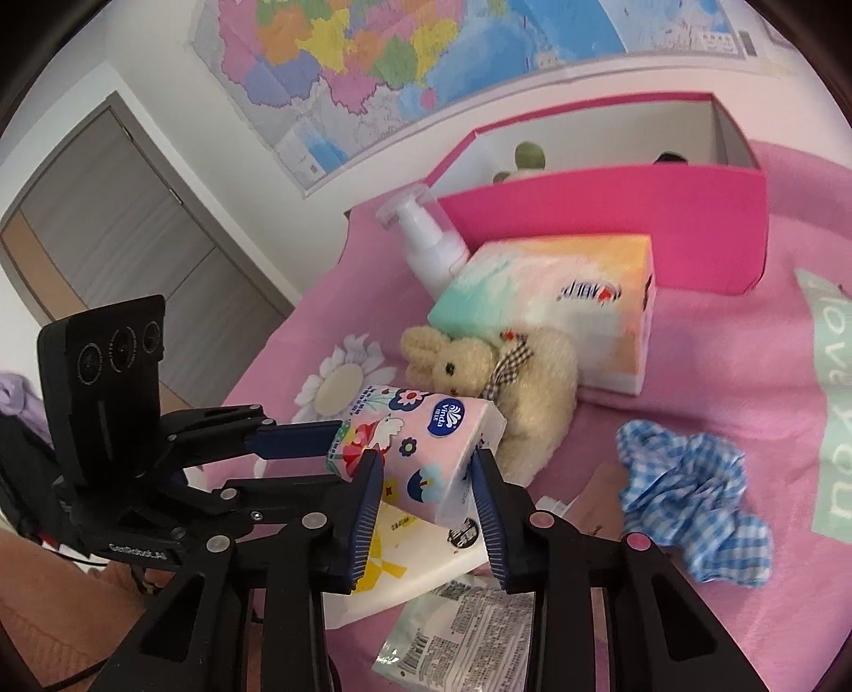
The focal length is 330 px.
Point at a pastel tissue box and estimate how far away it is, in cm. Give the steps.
Pixel: (427, 436)
Edge pixels: (389, 504), (436, 394)
Apparent size = √((436 - 389)² + (504 - 394)²) = 120 px
Actual size ≈ 4.8 cm
Distance from the camera = focal length · actual size / apparent size = 330 · 4.8 / 120 = 13.2 cm
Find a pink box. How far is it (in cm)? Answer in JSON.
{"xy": [601, 138], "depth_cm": 23.2}
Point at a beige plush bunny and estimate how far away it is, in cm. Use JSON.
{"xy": [537, 397], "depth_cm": 14.8}
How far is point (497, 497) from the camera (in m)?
0.085
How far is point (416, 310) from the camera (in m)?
0.317
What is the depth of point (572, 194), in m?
0.160
